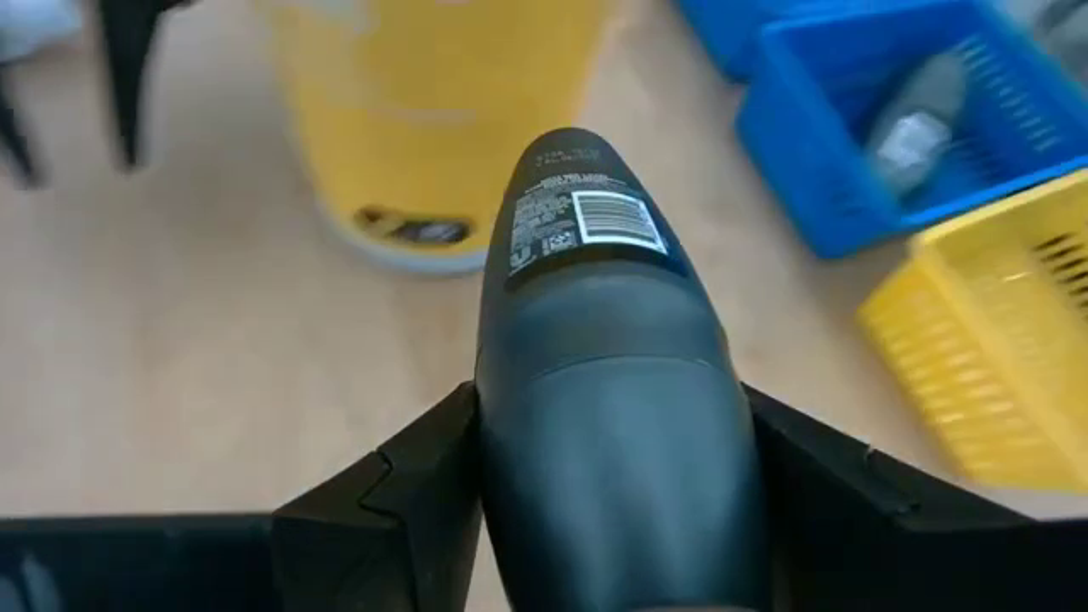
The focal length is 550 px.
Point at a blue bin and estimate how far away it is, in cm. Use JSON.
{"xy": [840, 60], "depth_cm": 29.0}
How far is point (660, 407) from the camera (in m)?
0.073
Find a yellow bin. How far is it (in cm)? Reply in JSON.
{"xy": [976, 315], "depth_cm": 20.8}
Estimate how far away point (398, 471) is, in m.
0.068
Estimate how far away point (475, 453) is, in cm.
8.5
